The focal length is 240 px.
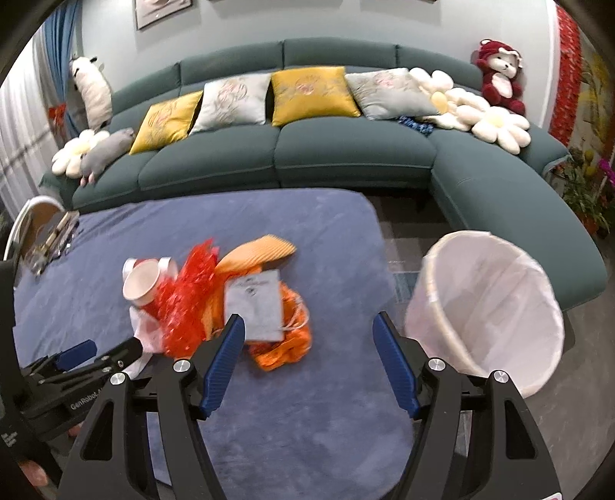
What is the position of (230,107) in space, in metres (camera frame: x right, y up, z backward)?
(-0.407, 0.783, -1.005)

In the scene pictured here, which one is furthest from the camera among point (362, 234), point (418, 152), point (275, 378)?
point (418, 152)

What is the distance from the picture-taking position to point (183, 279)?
28.0 centimetres

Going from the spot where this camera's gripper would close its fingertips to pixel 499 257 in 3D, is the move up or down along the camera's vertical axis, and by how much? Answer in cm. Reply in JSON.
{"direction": "up", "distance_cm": 3.8}

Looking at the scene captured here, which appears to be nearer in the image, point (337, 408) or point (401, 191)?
point (337, 408)

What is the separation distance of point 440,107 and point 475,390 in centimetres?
155.4

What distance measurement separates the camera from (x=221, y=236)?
0.45 metres

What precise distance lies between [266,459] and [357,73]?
5.120ft

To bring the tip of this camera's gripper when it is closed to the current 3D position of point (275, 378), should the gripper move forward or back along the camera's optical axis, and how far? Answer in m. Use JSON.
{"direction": "forward", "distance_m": 0.137}

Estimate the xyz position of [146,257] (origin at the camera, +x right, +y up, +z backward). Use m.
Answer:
(-0.344, 0.002, -0.419)

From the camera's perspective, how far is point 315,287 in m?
0.36

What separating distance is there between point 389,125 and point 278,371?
110.1 cm

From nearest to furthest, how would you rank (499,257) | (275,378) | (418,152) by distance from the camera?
(275,378)
(499,257)
(418,152)

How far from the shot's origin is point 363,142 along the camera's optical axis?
881 millimetres

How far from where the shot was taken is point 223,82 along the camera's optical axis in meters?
1.03

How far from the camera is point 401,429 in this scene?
0.21 meters

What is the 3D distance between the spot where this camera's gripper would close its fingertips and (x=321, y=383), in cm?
17.5

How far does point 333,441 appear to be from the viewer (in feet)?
0.69

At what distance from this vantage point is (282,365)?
27.8 centimetres

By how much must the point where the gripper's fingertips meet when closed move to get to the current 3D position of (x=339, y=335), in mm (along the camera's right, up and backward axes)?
(39, -66, -174)

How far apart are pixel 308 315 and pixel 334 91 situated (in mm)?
1168

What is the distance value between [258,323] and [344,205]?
31.8 centimetres

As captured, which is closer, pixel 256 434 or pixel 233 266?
pixel 256 434

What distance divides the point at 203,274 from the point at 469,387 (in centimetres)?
31.4

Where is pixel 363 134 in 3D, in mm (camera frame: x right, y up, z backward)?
(233, 530, -899)

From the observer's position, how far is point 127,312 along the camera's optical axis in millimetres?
328
